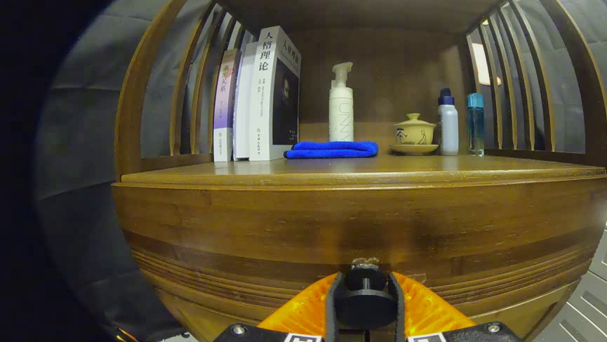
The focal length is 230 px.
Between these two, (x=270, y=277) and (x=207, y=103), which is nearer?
(x=270, y=277)

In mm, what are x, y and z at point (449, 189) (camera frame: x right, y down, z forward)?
(87, 12, 118)

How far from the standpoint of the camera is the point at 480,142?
34.6 centimetres

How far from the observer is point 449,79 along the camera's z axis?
1.377ft

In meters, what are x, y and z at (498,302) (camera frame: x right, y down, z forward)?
(0.153, 0.130, 0.108)

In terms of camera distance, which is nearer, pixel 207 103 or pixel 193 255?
pixel 193 255

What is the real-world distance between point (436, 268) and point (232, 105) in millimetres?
397

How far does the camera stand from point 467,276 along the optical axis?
4.71 inches

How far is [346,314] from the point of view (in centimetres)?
10.6

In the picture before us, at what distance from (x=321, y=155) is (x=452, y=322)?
1.008 ft

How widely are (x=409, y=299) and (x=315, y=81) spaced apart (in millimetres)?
511

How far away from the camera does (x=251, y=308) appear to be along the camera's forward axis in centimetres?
16.1

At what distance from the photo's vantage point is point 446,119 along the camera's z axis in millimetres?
335

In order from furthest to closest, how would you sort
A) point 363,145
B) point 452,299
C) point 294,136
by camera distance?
point 294,136 > point 363,145 > point 452,299

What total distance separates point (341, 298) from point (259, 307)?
9.3cm

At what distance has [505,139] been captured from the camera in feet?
0.987

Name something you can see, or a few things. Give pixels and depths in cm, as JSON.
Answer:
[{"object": "drawer", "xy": [359, 235], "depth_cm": 13.7}]

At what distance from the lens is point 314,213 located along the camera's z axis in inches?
5.60
